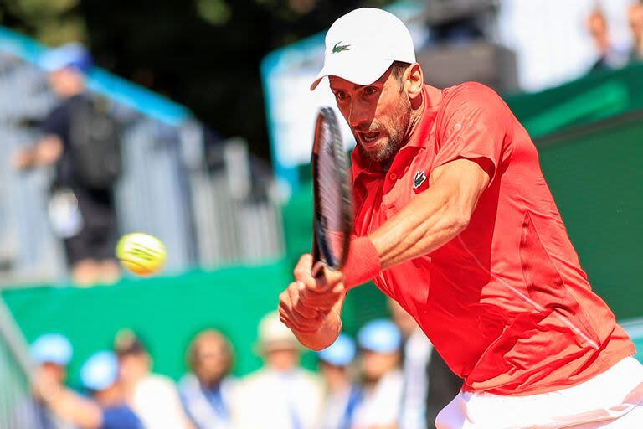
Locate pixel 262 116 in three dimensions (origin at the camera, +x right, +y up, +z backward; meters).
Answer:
(-0.99, 1.64, -37.22)

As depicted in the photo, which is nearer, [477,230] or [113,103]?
[477,230]

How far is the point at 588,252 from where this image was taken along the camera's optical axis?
12.5 meters

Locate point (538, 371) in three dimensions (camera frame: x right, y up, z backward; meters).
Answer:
(0.72, -0.52, -7.35)

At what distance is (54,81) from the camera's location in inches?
877

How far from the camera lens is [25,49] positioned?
82.9ft

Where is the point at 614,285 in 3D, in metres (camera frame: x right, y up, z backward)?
(1.62, -0.39, -12.26)

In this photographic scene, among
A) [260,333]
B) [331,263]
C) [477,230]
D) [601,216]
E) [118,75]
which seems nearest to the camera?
[331,263]

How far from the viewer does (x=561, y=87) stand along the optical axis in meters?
14.4

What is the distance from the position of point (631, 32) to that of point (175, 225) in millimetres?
9094

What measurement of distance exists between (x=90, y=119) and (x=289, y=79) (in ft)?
6.88

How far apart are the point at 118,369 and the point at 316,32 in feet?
65.3

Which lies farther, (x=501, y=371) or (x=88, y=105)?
(x=88, y=105)

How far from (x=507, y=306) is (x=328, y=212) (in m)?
1.12

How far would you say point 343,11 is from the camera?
36.9 meters

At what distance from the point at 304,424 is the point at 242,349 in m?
3.57

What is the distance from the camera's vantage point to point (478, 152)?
22.4 ft

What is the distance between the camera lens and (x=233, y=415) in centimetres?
1769

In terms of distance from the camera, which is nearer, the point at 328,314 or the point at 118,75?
the point at 328,314

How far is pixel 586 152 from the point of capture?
42.7ft

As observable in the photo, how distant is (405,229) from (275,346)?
38.9ft

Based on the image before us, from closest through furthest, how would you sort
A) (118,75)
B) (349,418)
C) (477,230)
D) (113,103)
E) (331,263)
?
(331,263)
(477,230)
(349,418)
(113,103)
(118,75)

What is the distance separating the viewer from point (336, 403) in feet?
55.6
